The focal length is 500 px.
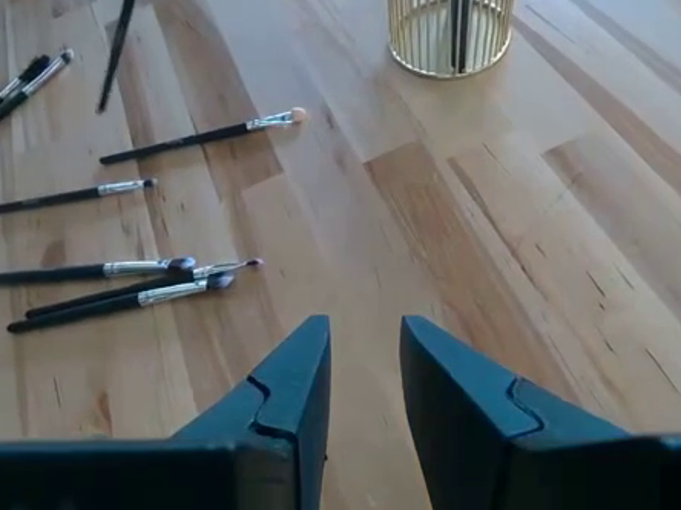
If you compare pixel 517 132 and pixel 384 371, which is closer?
pixel 384 371

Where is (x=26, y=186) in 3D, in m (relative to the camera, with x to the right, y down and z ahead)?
(-0.217, -0.048, 0.335)

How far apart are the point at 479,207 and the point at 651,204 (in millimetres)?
85

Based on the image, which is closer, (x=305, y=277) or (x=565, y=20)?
(x=305, y=277)

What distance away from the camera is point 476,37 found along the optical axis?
0.30m

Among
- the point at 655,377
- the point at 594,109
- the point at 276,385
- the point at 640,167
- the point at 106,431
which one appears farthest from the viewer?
the point at 594,109

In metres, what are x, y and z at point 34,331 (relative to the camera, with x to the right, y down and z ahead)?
(-0.175, 0.044, 0.279)

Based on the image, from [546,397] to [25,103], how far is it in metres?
0.44

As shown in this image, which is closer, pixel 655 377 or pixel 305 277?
pixel 655 377

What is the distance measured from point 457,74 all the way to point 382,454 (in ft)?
0.76

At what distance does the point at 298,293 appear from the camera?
0.26 metres

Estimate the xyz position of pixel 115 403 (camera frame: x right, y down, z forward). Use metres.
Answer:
(-0.115, 0.076, 0.251)

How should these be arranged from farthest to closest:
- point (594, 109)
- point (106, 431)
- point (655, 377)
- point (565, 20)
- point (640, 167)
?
point (565, 20) → point (594, 109) → point (640, 167) → point (106, 431) → point (655, 377)

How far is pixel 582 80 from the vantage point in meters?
0.30

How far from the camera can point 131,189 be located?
317mm

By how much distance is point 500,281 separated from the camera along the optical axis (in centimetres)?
25.0

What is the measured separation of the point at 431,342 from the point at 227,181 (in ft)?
0.80

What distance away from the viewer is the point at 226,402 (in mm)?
67

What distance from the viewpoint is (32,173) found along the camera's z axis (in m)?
0.34

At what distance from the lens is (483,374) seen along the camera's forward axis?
7.8cm

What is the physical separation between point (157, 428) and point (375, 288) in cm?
12.8

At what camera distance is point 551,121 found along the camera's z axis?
0.29 m

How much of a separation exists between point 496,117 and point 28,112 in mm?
342
